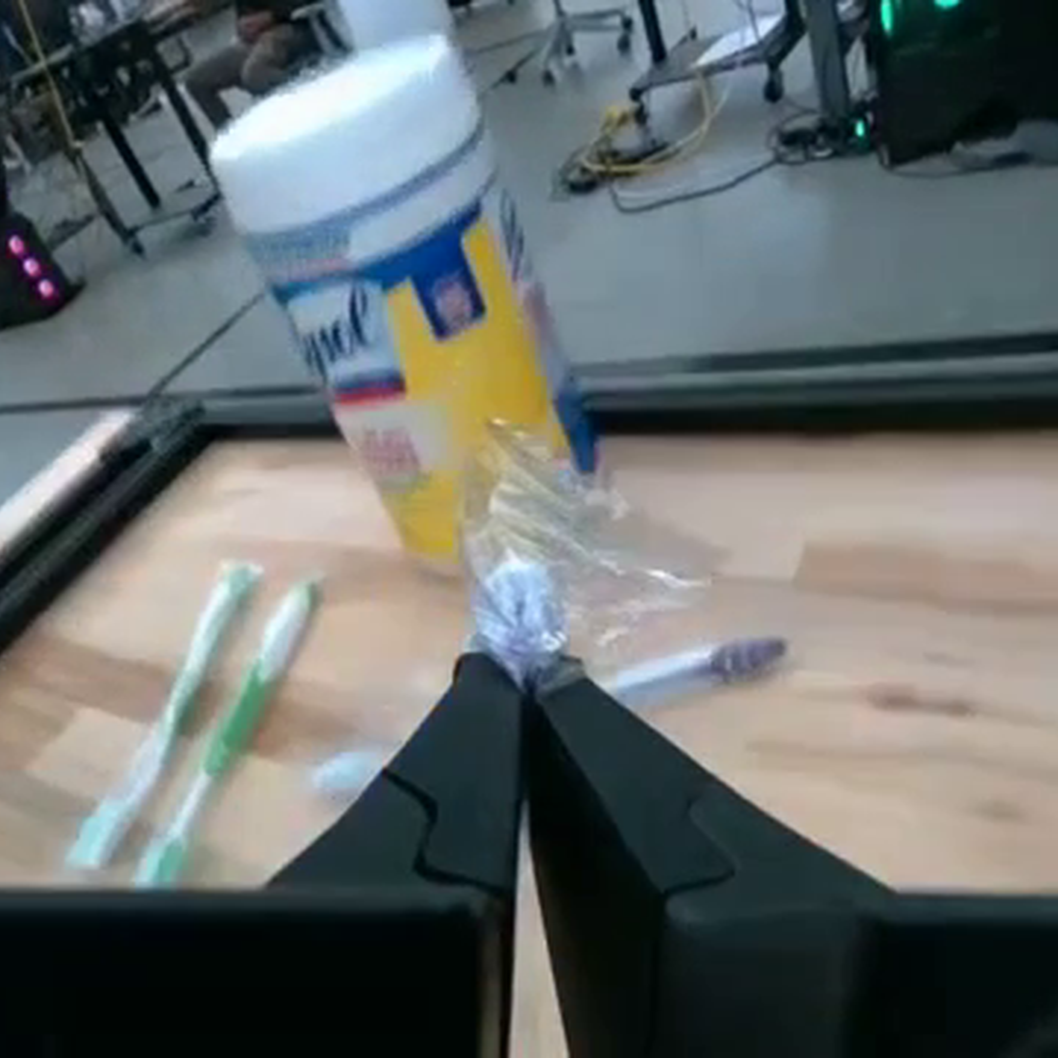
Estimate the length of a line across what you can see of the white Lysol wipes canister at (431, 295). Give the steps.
True size ~ 9.8 cm
Edge pixels: (306, 358), (524, 249)
Size in pixels = sqrt((524 - 306)**2 + (358 - 249)**2) = 244 px
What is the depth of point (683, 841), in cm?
6.5
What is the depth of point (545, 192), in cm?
348.3
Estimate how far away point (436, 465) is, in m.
0.406
